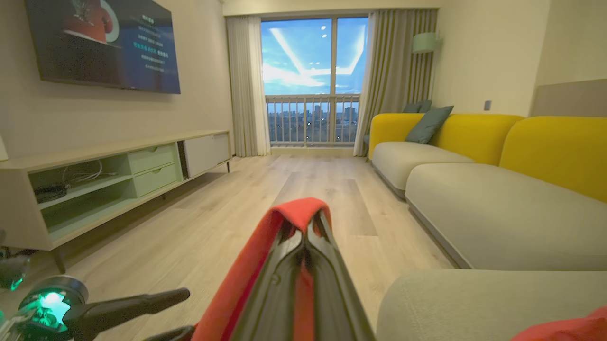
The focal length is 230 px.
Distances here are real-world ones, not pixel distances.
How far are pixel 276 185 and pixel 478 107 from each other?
7.151 ft

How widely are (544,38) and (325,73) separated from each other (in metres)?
2.661

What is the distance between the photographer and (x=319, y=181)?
8.100 ft

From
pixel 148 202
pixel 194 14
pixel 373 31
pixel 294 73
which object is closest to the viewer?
pixel 148 202

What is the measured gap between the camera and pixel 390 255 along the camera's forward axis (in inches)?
46.65

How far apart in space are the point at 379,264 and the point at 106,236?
5.200 feet

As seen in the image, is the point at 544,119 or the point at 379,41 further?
the point at 379,41

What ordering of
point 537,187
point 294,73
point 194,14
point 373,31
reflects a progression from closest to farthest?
point 537,187, point 194,14, point 373,31, point 294,73

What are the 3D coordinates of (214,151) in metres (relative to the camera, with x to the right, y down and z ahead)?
(-0.890, -0.191, 2.357)

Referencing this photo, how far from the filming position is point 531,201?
0.878 metres

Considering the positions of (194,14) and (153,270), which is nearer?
(153,270)

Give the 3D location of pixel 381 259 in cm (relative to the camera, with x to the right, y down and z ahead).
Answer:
(38.2, 43.6, 115.5)

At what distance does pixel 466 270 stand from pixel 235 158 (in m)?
3.434

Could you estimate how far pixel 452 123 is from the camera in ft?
7.192

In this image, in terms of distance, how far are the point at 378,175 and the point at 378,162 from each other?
146mm

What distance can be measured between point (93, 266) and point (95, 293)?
0.245 meters

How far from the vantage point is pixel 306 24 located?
11.820 ft

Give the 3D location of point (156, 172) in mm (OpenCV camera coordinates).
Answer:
(-1023, 12, 1639)

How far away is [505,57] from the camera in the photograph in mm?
1957

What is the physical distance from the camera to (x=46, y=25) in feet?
3.555

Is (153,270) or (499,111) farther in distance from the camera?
(499,111)

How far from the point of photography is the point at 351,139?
4054 mm

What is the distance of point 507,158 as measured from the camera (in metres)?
1.506
